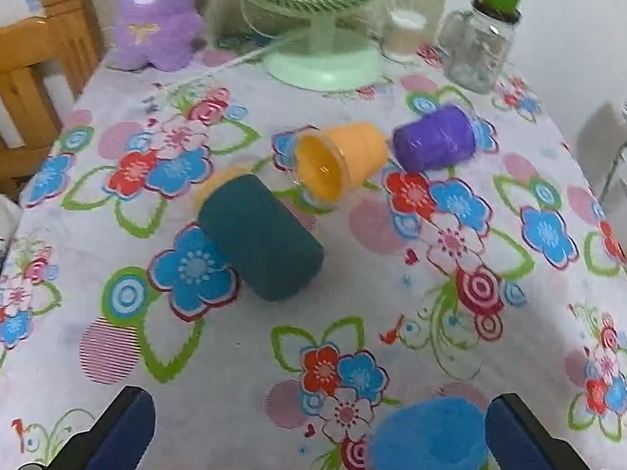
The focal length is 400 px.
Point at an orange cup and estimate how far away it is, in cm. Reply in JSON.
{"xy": [343, 158], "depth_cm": 33.7}
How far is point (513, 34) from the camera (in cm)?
44.3
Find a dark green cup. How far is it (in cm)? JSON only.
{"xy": [262, 239], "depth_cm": 30.5}
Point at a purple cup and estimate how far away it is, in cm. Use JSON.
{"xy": [434, 141], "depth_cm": 38.6}
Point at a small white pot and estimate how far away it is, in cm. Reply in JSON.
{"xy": [405, 34], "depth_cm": 51.1}
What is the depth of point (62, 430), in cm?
26.3
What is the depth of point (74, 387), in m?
0.282
